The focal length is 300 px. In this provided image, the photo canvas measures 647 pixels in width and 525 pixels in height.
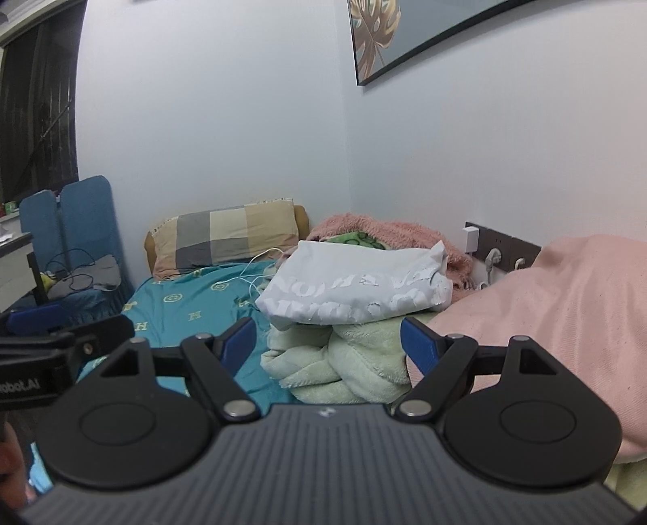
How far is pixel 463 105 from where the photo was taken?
0.62 meters

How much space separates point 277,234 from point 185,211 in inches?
20.73

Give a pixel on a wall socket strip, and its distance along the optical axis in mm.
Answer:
[504,248], 574 mm

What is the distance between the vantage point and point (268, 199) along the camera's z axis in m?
1.49

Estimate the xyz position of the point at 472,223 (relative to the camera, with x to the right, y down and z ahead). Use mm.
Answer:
(354, -68, 684)

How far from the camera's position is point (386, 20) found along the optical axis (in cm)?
81.0

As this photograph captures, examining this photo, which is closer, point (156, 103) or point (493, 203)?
point (493, 203)

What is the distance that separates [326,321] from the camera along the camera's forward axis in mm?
410

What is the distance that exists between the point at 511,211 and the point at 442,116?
335mm

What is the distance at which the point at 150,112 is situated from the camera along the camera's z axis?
1.23 meters

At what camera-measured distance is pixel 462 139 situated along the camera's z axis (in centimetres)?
66.1

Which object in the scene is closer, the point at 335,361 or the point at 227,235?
the point at 335,361

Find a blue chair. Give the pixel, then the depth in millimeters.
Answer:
(77, 226), 1202 millimeters

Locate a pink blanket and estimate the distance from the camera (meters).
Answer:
(546, 314), 0.221 meters

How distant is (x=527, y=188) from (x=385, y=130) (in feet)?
2.22

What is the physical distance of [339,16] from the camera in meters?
1.26

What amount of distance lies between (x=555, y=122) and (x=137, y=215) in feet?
5.60

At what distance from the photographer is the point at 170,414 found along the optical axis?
0.160ft

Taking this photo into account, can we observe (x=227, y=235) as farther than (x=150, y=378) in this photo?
Yes

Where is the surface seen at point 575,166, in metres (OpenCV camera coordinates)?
(0.415, -0.142, 0.368)
